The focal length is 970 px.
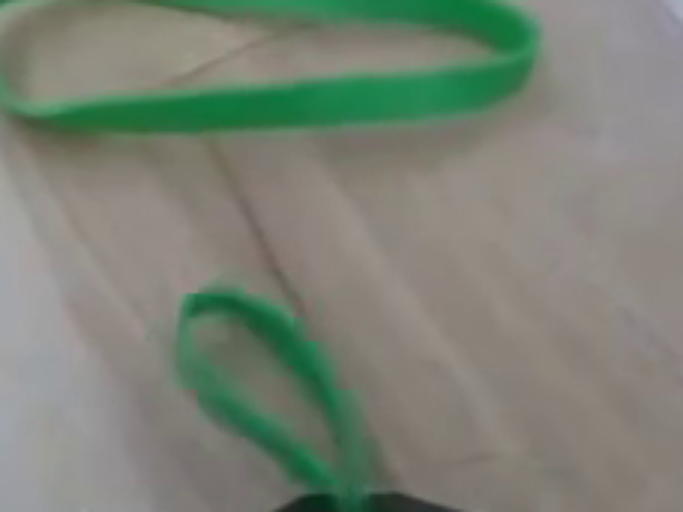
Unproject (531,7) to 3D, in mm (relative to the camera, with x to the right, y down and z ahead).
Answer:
(24, -32, 132)

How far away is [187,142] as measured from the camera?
12.2 cm

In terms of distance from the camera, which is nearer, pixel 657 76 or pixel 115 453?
pixel 115 453

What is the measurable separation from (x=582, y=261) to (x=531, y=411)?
19 mm

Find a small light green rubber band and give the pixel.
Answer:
(262, 384)

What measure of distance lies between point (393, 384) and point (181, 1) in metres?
0.060

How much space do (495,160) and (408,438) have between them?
0.035m

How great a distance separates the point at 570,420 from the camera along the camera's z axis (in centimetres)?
11.0

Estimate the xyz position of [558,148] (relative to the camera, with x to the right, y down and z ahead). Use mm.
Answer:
(26, -13, 122)

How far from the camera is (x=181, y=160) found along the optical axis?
0.397ft

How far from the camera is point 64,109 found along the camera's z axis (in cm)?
12.4

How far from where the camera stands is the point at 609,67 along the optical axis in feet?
0.430

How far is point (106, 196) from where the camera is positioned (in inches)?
4.71

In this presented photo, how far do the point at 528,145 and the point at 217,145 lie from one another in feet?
0.124

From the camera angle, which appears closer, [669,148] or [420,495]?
[420,495]

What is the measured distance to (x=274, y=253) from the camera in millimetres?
115

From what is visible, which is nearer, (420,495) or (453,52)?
(420,495)

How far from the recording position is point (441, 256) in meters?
0.115
